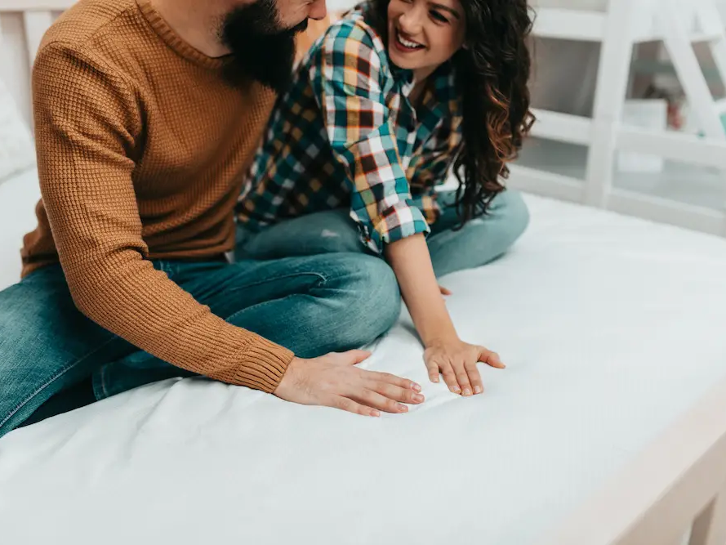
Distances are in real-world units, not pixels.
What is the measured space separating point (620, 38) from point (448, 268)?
1.03m

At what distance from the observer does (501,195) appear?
51.1 inches

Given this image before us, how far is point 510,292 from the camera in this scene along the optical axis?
109 cm

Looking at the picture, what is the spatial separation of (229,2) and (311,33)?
30.4 inches

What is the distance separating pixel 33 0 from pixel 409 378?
1.25 m

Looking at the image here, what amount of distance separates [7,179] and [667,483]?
1.38m

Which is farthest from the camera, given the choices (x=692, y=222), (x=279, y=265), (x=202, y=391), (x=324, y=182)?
(x=692, y=222)

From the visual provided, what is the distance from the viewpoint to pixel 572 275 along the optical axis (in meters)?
1.13

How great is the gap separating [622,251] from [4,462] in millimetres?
953

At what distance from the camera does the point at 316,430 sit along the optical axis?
0.75 meters

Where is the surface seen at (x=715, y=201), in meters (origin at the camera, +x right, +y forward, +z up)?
(0.98, 2.05, 0.20)

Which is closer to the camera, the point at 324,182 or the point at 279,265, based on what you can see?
the point at 279,265

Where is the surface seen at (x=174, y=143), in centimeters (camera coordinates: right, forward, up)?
(-23, 91, 16)

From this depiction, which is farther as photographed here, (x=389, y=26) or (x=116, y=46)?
(x=389, y=26)

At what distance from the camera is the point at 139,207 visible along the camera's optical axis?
96 centimetres

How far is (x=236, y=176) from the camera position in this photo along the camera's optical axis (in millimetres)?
1069

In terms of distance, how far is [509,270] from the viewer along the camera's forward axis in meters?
1.18

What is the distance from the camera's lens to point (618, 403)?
804 mm

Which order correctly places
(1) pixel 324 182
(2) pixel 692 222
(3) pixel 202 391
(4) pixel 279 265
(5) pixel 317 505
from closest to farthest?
(5) pixel 317 505, (3) pixel 202 391, (4) pixel 279 265, (1) pixel 324 182, (2) pixel 692 222

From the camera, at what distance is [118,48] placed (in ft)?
2.75

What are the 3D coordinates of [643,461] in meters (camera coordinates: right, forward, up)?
(0.20, 0.53, -0.14)

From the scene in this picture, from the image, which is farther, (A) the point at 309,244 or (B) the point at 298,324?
(A) the point at 309,244

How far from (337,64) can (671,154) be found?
1.12m
